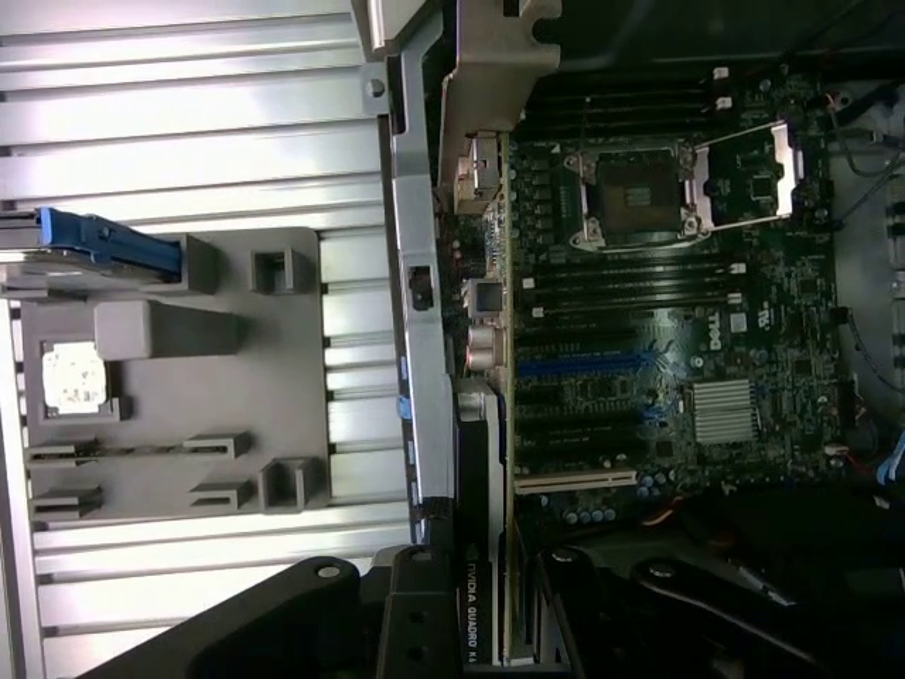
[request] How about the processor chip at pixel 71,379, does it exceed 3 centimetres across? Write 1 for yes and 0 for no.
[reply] 1
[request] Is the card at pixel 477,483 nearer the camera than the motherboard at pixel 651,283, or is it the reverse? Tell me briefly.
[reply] It looks like the card is nearer.
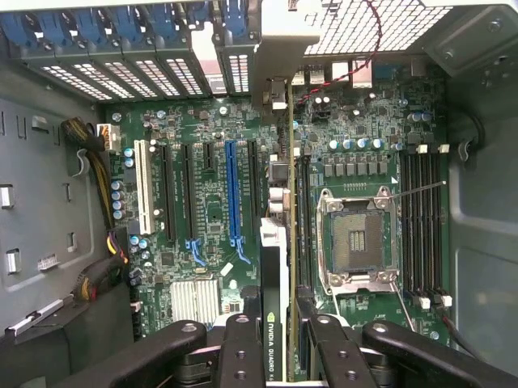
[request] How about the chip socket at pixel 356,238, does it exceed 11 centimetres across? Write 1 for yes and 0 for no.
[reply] 0
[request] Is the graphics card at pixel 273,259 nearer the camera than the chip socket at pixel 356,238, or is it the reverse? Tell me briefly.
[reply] It looks like the graphics card is nearer.
